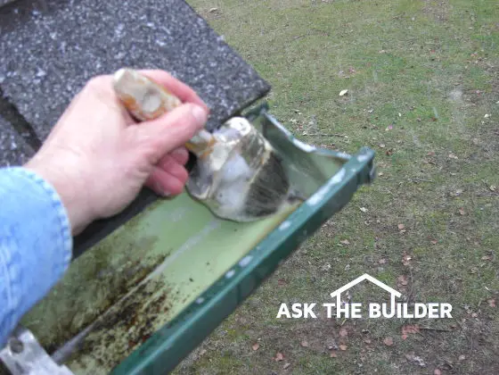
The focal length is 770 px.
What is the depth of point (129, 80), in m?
0.538
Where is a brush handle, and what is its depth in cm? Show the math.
Location: (153, 104)
Endpoints: (115, 73), (210, 147)
Span in the image = sqrt((210 - 115)^2 + (147 - 73)^2) = 120 px
Physical span: about 8.5 cm
Depth = focal length * physical span / span in the image = 770 * 8.5 / 120 = 54.5 cm
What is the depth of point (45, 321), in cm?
56.8
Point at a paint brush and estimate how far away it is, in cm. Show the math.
Location: (220, 156)
Endpoints: (117, 72), (288, 208)
Span in the image = sqrt((288 - 117)^2 + (208 - 72)^2) = 218 px
Physical span: about 17.9 cm
Depth = focal length * physical span / span in the image = 770 * 17.9 / 218 = 63.2 cm
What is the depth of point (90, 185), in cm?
50.8
